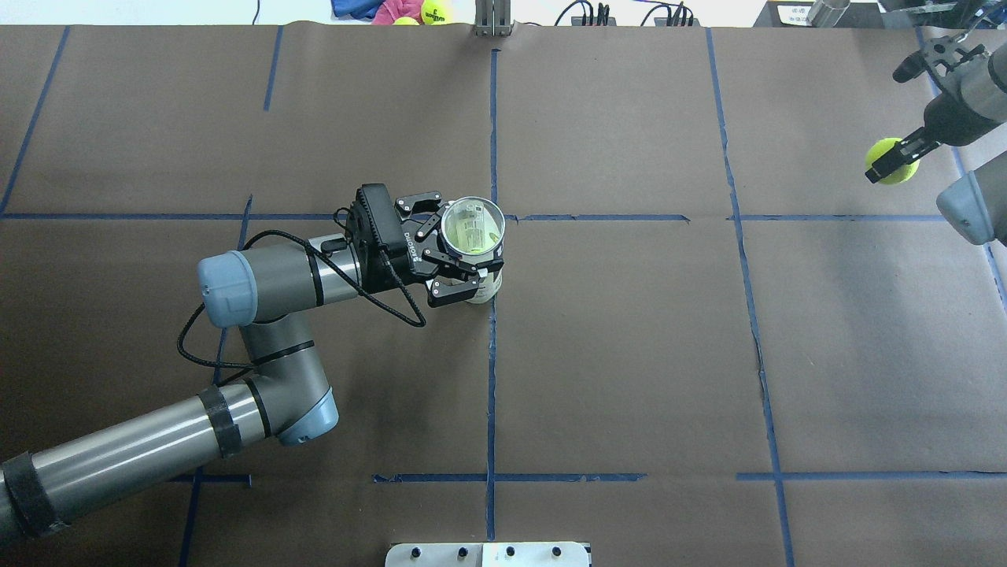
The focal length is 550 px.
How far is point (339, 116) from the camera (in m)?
0.97
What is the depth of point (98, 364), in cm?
80.3
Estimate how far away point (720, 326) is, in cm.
83.4
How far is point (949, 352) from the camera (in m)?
0.83
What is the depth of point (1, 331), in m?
0.82
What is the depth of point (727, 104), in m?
0.98
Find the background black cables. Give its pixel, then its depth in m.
(681, 16), 1.125 m
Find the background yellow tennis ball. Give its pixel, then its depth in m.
(432, 12), 1.121 m
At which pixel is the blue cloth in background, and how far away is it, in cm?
(341, 9), 118.0 cm
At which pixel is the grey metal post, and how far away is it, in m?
(492, 17), 0.991 m
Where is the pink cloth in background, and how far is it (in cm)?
(391, 10), 115.7 cm
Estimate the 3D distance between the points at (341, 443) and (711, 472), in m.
0.52
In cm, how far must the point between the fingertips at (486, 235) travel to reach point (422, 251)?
9.3
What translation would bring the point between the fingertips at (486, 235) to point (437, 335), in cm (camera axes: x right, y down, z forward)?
-7.9, 13.9, 12.6
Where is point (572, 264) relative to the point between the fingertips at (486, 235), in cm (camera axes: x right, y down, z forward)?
12.9, 3.0, 16.7
